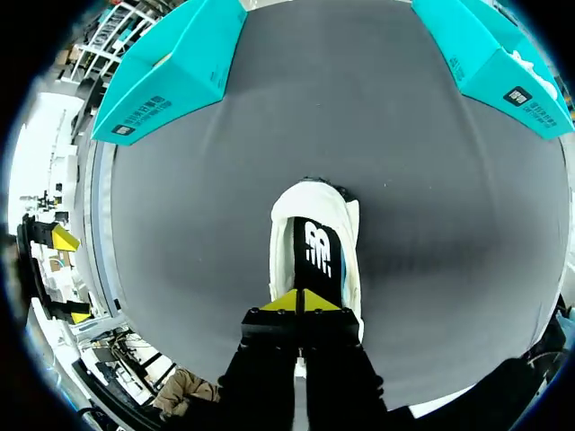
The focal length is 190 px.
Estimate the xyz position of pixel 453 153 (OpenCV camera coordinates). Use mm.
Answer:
(211, -94, 188)

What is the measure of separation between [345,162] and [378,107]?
0.313 ft

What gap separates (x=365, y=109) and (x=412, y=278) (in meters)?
0.235

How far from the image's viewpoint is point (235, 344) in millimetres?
284

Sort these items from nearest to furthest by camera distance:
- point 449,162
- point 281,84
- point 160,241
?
point 449,162, point 281,84, point 160,241

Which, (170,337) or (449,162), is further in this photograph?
(170,337)

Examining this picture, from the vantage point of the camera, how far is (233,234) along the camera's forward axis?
26.3 cm

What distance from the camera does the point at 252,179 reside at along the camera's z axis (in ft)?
0.820

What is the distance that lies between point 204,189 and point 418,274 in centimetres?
33.9

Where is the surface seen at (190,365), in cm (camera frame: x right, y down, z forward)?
(-31.0, 40.0, 33.9)

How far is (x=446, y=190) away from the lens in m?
0.196

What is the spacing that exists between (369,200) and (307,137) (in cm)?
11.3

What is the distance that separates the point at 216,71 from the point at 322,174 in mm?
249

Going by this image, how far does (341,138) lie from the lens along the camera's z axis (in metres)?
0.221

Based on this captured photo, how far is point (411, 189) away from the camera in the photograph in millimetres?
208

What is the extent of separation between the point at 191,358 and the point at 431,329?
54.0 cm

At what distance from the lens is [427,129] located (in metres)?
0.194

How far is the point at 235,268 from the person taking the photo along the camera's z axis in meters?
0.267

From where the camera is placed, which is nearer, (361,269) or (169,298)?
(361,269)

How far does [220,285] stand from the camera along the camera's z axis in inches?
10.88

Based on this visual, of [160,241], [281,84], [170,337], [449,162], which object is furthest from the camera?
[170,337]

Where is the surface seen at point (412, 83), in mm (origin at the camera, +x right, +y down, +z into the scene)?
(165, -204, 188)

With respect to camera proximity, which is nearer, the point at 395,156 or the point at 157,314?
the point at 395,156
